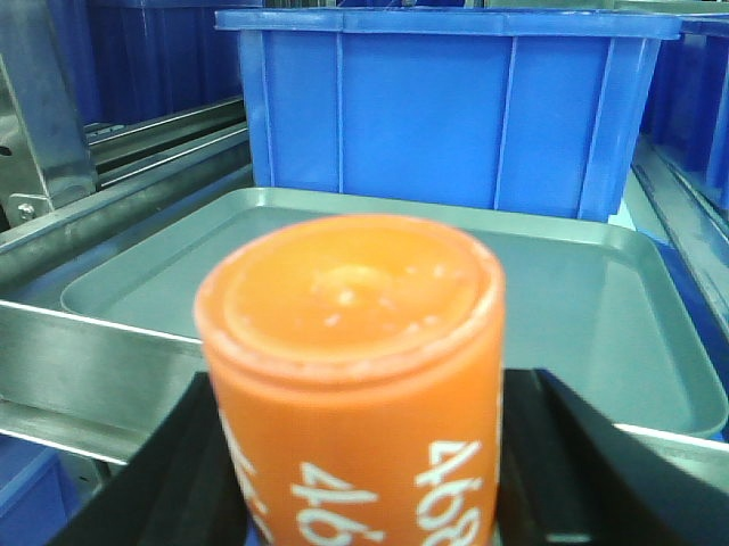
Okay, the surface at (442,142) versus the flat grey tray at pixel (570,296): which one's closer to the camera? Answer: It's the flat grey tray at pixel (570,296).
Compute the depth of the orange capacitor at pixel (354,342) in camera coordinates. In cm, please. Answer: It's 7.4 centimeters away.
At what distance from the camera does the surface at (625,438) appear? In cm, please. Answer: The camera is 9.5 centimeters from the surface at (625,438).
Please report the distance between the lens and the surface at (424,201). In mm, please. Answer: Estimated at 509 millimeters.
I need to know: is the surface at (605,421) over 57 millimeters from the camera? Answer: yes
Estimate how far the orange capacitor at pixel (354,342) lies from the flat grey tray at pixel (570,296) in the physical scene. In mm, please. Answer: 337 millimeters
